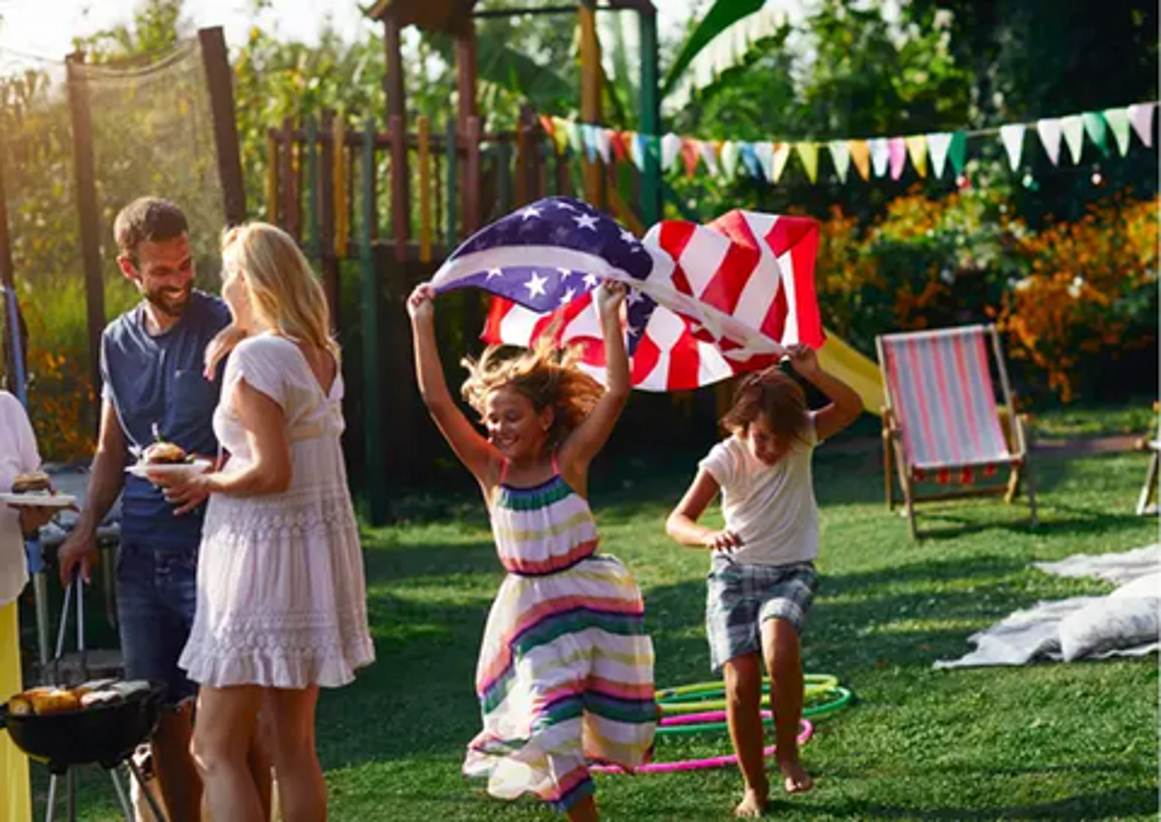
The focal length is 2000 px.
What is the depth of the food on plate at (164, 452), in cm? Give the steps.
Opposite edges: (141, 454), (187, 454)
Physical span ≈ 11.5 cm
Span in the image = 187 - 141 = 46 px
Distance = focal length * physical span / span in the image = 2000 * 11.5 / 46 = 500.0 cm
